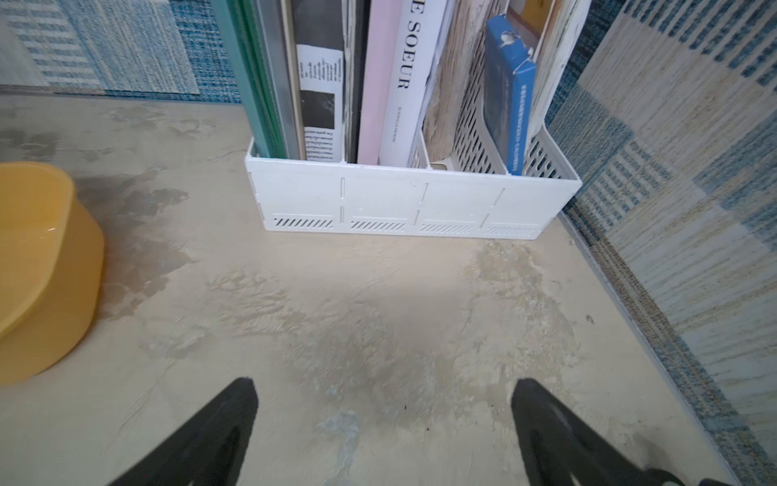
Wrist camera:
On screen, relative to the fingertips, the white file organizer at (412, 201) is higher.
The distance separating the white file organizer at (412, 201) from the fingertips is 8.3 inches.
